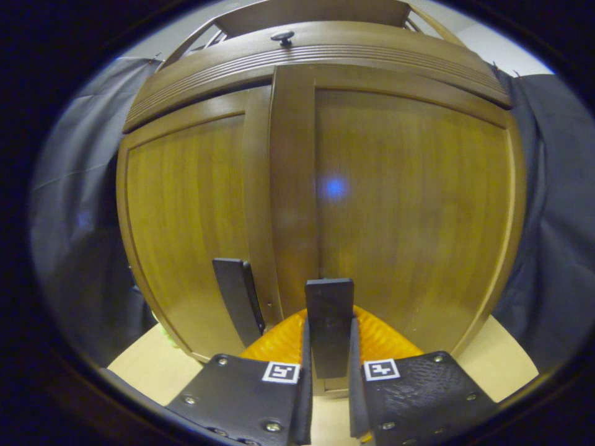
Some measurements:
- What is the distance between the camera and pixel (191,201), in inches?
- Roughly 7.3 inches
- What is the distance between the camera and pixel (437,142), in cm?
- Roughly 12.6 centimeters
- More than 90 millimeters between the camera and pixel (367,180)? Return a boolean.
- True
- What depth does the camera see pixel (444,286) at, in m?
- Roughly 0.160 meters
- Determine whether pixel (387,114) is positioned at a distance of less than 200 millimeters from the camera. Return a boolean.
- True
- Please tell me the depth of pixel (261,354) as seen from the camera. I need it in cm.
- Roughly 8.0 centimeters
